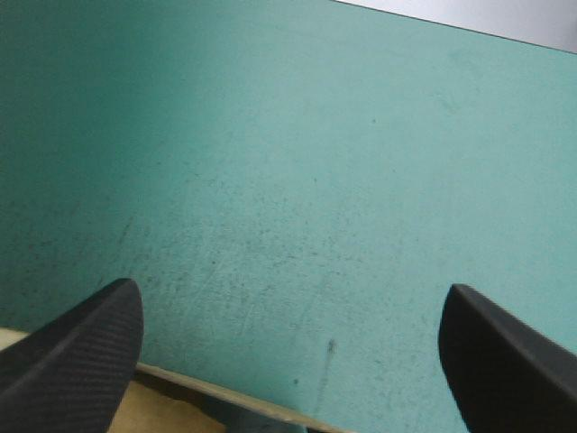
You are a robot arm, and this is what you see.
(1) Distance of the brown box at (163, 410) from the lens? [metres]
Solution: about 0.329 m
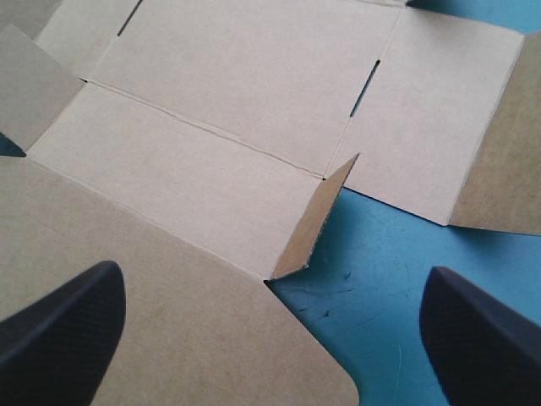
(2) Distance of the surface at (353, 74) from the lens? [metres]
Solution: about 0.377 m
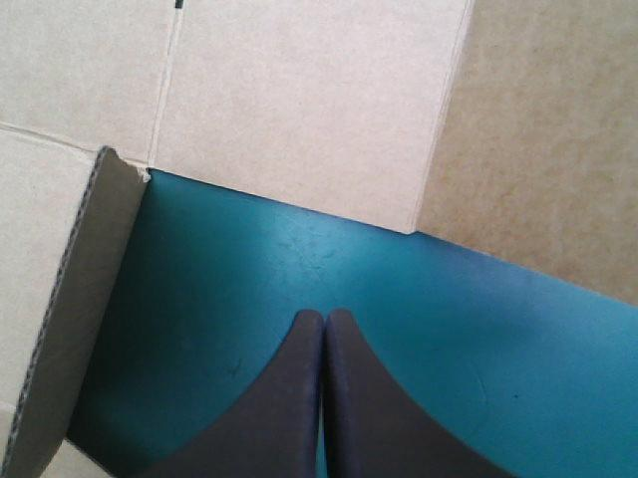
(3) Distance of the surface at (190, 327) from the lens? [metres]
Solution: about 0.186 m
